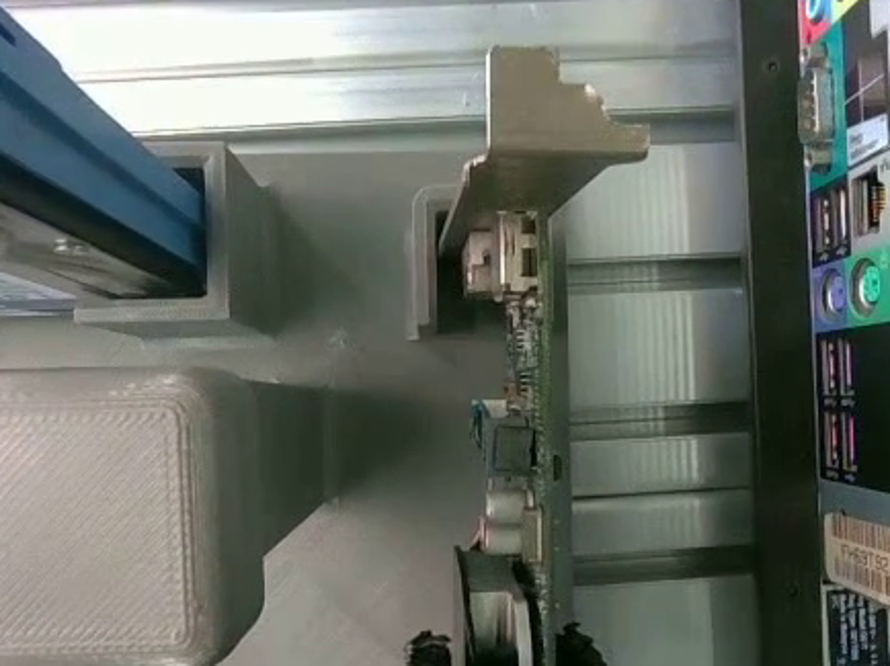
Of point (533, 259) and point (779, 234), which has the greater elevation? It's point (533, 259).
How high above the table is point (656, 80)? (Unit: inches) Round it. Its height is 0 inches.
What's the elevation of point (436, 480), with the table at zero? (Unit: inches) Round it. Its height is 0 inches.
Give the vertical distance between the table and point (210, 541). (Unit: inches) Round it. Its height is 6 inches.
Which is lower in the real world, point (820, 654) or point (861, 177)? Point (820, 654) is lower.
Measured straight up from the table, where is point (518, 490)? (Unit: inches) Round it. It's 3 inches up.
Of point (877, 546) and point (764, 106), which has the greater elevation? Point (877, 546) is higher.
